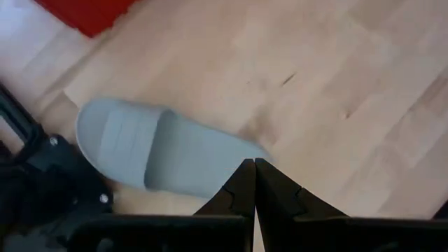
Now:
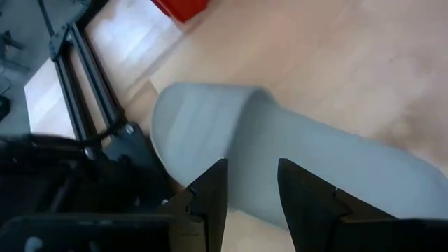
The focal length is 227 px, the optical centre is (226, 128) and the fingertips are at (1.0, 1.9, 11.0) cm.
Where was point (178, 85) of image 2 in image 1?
[97, 101]
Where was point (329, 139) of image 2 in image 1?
[213, 139]
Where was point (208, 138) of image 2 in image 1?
[134, 146]
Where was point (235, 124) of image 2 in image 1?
[153, 135]
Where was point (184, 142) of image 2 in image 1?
[115, 150]
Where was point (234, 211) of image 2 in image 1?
[157, 191]
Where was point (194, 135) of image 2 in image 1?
[122, 145]
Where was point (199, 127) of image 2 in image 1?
[126, 139]
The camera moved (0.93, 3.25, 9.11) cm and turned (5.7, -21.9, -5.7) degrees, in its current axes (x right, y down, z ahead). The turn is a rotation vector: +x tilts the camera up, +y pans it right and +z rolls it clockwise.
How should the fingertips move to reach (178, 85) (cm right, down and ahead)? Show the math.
In image 1: (97, 101)
Lens distortion: small
Corrected for the turn = (97, 101) rotated by (-5.7, 21.9, 5.7) degrees = (197, 119)
Shift in y = 119 - 85 = 34 px
Pixels from centre = 119 - 128 = -9 px
Depth = (focal length × move down - pixels from centre × move ahead) / shift = (227 × 3.25 - (-9) × 9.11) / 34 = (737.75 - (-81.99)) / 34 = 819.74 / 34 = 24.1 cm
Right of the camera = (x - centre x) × depth / focal length = (178 - 226) × 24.1 / 227 = -5.1 cm
Down from the camera = (y - centre y) × depth / focal length = (85 - 128) × 24.1 / 227 = -4.6 cm
From the fingertips = (right, down, depth) - fingertips = (-5.1, -4.6, 24.1) - (1.0, 1.9, 11.0) = (-6.1, -6.5, 13.1) cm
Is that point where the fingertips would close? no
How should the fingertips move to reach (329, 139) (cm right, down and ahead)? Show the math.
In image 1: (213, 139)
Lens distortion: small
Corrected for the turn = (213, 139) rotated by (-5.7, 21.9, 5.7) degrees = (300, 166)
Shift in x = 300 - 329 = -29 px
Pixels from centre = 300 - 226 = 74 px
Depth = (focal length × move right - pixels from centre × move ahead) / shift = (227 × 0.93 - 74 × 9.11) / (-29) = (211.11 - 674.14) / (-29) = -463.03 / (-29) = 16.0 cm
Right of the camera = (x - centre x) × depth / focal length = (329 - 226) × 16.0 / 227 = 7.3 cm
Down from the camera = (y - centre y) × depth / focal length = (139 - 128) × 16.0 / 227 = 0.8 cm
From the fingertips = (right, down, depth) - fingertips = (7.3, 0.8, 16.0) - (1.0, 1.9, 11.0) = (6.3, -1.1, 5.0) cm
Is that point where the fingertips would close? no
